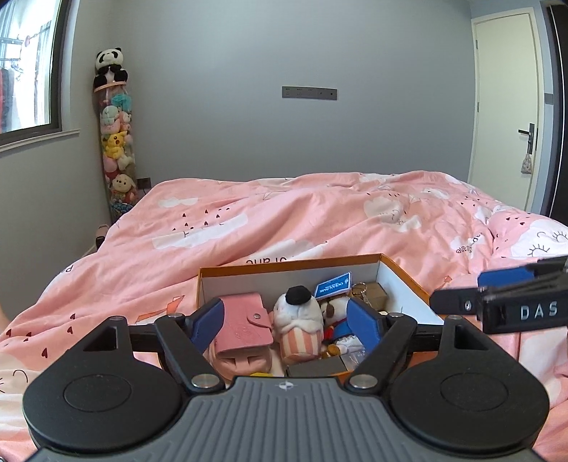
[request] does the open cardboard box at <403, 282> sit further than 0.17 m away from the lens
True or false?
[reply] True.
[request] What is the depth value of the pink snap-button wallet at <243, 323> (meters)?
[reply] 0.343 m.
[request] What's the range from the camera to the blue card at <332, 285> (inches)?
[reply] 15.4 in.
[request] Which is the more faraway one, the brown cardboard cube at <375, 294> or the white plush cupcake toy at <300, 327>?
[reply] The brown cardboard cube.
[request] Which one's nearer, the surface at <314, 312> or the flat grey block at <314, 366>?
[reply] The flat grey block at <314, 366>.
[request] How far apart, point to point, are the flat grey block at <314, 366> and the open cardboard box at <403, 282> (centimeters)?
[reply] 18.4 cm.
